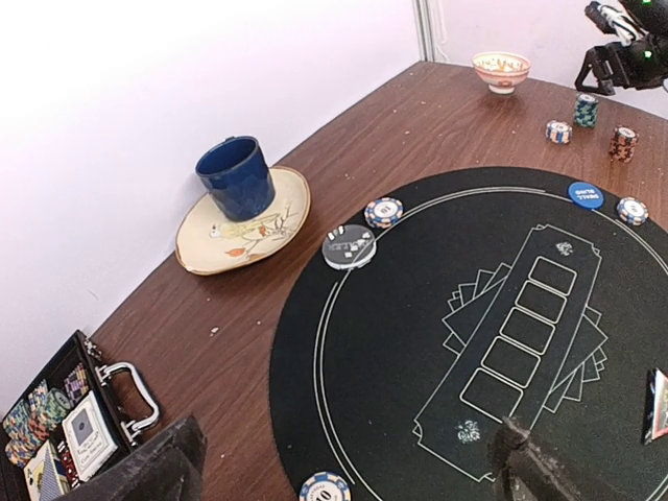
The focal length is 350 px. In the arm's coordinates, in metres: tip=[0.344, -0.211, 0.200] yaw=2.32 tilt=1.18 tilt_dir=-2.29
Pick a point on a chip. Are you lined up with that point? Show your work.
Chip: pixel (324, 485)
Spot straight below the gripper: (403, 493)
Error right in the picture ≈ -0.059 m
Error up in the picture ≈ 0.007 m
Picture right, in the arm's axes = (cos(yaw), sin(yaw)) = (cos(2.32), sin(2.32)) = (-0.681, 0.732)
Picture up, in the arm's axes = (-sin(yaw), cos(yaw)) = (-0.732, -0.681)
Move = error right * picture right + error up * picture up = -0.059 * (-0.681, 0.732) + 0.007 * (-0.732, -0.681) = (0.035, -0.048) m
Target = tip + move = (0.344, -0.211) + (0.035, -0.048) = (0.379, -0.259) m
Length of the move = sqrt(0.035^2 + (-0.048)^2) = 0.059 m
Lined up (within 0.02 m)? 0.059 >= 0.02, so no
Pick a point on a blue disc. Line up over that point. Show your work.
Blue disc: pixel (586, 195)
Spot straight below the gripper: (403, 493)
Error right in the picture ≈ 0.264 m
Error up in the picture ≈ 0.285 m
Picture right, in the arm's axes = (cos(yaw), sin(yaw)) = (cos(2.32), sin(2.32)) = (-0.681, 0.732)
Picture up, in the arm's axes = (-sin(yaw), cos(yaw)) = (-0.732, -0.681)
Move = error right * picture right + error up * picture up = 0.264 * (-0.681, 0.732) + 0.285 * (-0.732, -0.681) = (-0.388, -0.001) m
Target = tip + move = (0.344, -0.211) + (-0.388, -0.001) = (-0.044, -0.212) m
Length of the move = sqrt((-0.388)^2 + (-0.001)^2) = 0.388 m
Lined up to begin with (within 0.02 m)? 0.388 >= 0.02, so no
